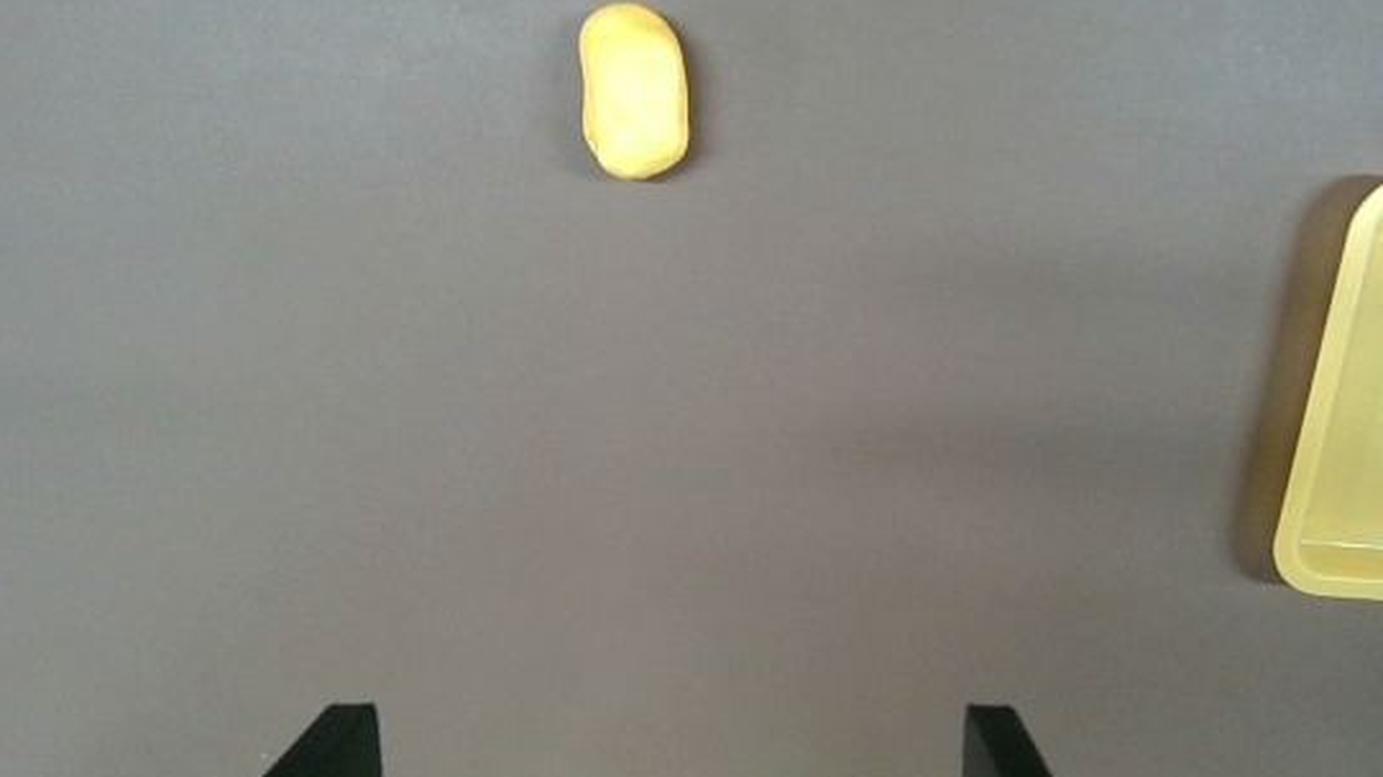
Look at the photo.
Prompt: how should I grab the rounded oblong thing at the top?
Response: gently, across its narrow sides

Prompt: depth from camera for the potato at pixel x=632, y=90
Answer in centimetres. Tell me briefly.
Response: The depth is 52.3 centimetres.

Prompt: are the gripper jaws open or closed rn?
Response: open, wide apart

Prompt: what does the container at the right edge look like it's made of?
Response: It looks like molded plastic.

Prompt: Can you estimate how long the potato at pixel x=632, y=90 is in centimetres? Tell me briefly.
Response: My estimate is 9.2 centimetres.

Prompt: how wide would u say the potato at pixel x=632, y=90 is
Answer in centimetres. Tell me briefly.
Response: Just about 5.9 centimetres.

